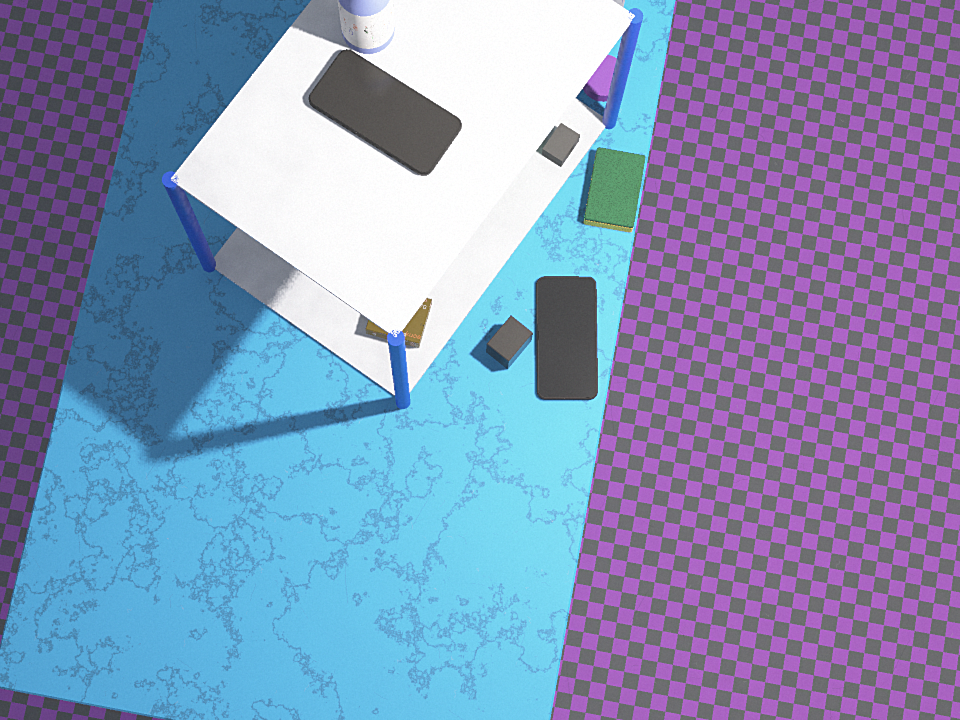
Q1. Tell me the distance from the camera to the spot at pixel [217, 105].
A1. ~2.27 m

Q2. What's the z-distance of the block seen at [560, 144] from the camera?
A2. ~2.24 m

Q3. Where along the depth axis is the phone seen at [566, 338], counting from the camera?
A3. ~2.21 m

